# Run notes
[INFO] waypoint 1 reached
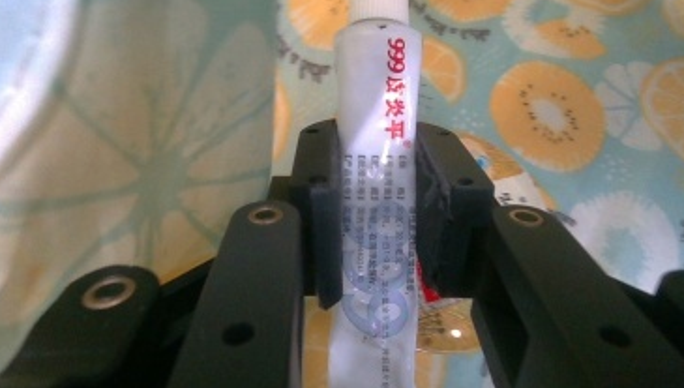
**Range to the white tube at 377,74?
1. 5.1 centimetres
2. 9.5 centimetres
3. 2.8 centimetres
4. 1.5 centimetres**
2. 9.5 centimetres

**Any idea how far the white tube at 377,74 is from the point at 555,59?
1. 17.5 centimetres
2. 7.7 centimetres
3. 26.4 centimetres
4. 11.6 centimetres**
4. 11.6 centimetres

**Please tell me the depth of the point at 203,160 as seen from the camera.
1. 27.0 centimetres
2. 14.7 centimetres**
2. 14.7 centimetres

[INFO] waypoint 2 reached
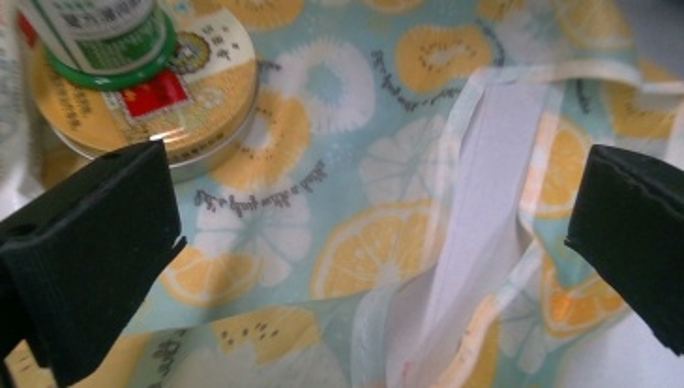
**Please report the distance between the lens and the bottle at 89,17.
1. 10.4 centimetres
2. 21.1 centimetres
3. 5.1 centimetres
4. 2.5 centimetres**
1. 10.4 centimetres

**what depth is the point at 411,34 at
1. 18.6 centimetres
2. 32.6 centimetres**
1. 18.6 centimetres

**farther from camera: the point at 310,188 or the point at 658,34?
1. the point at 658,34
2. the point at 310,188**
1. the point at 658,34

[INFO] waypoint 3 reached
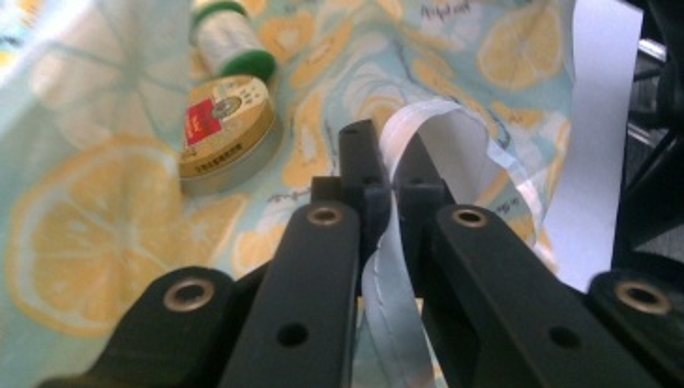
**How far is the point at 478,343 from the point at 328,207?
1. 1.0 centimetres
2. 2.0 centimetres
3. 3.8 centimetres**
3. 3.8 centimetres

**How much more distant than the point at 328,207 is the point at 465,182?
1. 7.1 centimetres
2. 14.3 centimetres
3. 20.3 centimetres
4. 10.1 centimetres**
1. 7.1 centimetres

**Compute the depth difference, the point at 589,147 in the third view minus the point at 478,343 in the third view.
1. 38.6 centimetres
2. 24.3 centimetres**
2. 24.3 centimetres

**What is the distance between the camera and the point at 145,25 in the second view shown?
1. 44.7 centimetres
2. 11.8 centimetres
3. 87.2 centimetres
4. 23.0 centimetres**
2. 11.8 centimetres

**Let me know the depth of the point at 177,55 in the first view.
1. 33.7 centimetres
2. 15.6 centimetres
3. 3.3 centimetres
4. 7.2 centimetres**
2. 15.6 centimetres

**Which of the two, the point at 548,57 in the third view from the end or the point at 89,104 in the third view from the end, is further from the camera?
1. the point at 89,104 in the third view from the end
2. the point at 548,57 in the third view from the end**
2. the point at 548,57 in the third view from the end

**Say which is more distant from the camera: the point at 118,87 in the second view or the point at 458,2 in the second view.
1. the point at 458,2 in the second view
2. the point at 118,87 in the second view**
1. the point at 458,2 in the second view

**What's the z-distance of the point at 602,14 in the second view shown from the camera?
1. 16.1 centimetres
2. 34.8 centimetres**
1. 16.1 centimetres

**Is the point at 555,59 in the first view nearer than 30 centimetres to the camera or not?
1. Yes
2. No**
1. Yes

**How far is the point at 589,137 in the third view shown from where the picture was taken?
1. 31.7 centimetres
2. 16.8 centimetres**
1. 31.7 centimetres

